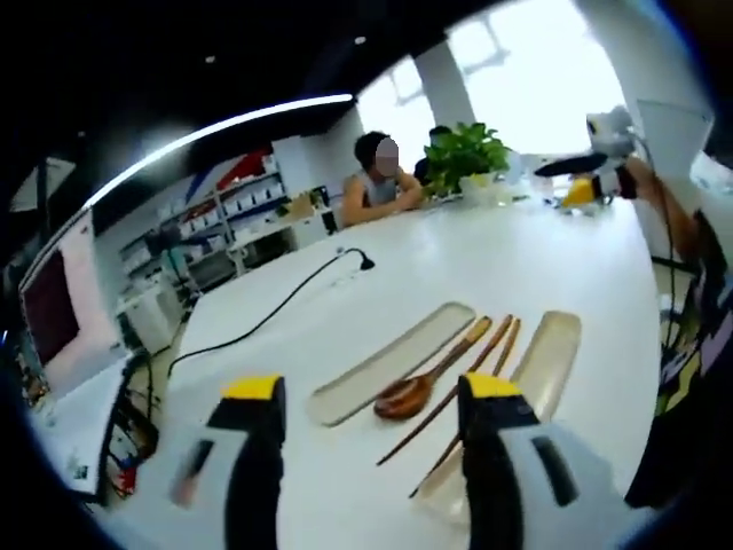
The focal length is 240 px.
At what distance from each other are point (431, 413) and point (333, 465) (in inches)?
4.07

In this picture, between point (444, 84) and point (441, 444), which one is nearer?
point (441, 444)

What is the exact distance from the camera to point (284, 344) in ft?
1.220

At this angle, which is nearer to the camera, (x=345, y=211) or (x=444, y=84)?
(x=345, y=211)

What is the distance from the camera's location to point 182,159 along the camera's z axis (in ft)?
10.553

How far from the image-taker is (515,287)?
1.089 ft

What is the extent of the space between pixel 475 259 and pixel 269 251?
11.120ft

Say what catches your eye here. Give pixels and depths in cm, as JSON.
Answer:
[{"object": "white table", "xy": [538, 264], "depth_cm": 36.7}, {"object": "cutlery case", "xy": [389, 363], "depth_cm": 27.3}]

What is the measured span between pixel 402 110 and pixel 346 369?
147.32 inches

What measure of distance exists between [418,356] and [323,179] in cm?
537.5

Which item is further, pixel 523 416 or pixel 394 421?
pixel 394 421

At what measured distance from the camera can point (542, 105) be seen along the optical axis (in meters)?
1.449

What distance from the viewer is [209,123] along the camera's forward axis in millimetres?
2435

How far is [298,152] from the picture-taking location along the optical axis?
4.642 m

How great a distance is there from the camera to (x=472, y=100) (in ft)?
6.734

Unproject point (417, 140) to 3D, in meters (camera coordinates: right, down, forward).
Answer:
(0.640, -1.902, 3.060)

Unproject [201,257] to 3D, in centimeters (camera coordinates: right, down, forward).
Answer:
(-344.8, -29.4, 389.6)

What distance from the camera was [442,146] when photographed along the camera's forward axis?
88.1 centimetres
